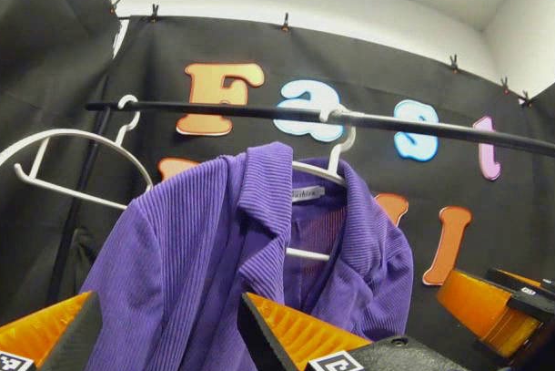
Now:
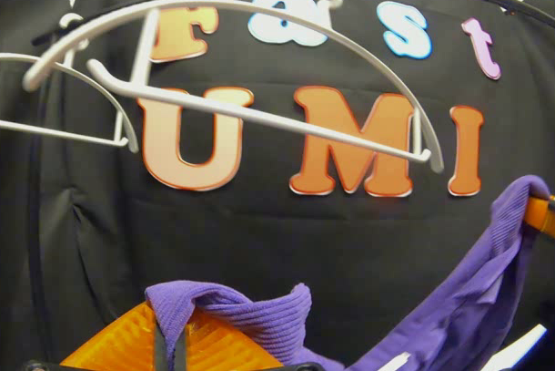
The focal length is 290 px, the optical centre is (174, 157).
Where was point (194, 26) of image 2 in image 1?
[223, 105]
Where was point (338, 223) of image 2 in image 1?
hidden
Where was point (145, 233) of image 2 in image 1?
hidden
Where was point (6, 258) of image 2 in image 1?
[6, 278]
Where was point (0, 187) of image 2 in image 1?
[17, 216]
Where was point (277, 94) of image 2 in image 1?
hidden
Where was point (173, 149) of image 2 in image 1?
hidden
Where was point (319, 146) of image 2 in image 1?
hidden
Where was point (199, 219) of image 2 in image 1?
hidden
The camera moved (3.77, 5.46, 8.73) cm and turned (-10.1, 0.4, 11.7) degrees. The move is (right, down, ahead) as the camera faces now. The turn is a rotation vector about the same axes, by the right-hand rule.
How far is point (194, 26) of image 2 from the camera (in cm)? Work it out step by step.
Same point in image 1: (223, 105)
Lens distortion: too large to triangulate
Depth by eye ≈ 77.0 cm
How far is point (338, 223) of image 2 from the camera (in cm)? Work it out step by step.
Same point in image 1: hidden, so can't triangulate
Depth by eye ≈ 62.1 cm
